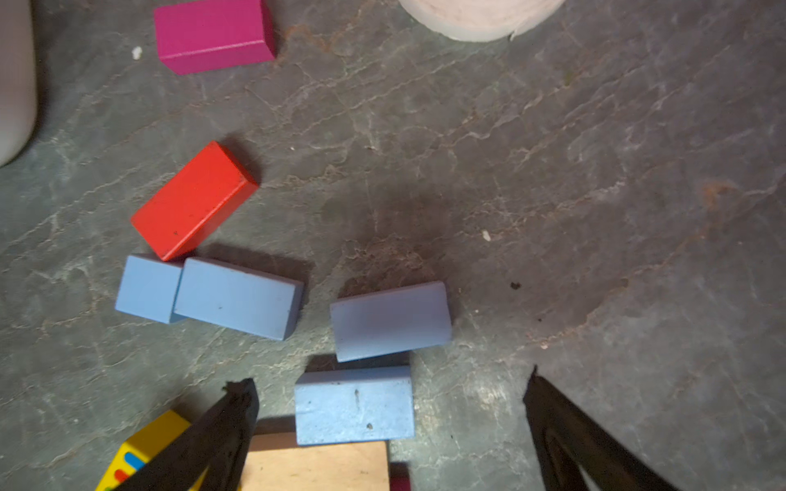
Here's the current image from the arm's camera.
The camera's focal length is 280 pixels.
jaw tip to the matte sky-blue square-faced block at pixel column 383, row 323 distance	4.9 cm
vertical gripper jog to the small blue block at pixel column 350, row 404 in wrist frame	4.3 cm down
the plain wood block at pixel column 285, row 466 alignment move from the tool axis	5.3 cm to the left and 6.9 cm down
L/R of the small blue block at pixel column 350, row 404 w.r.t. gripper	left
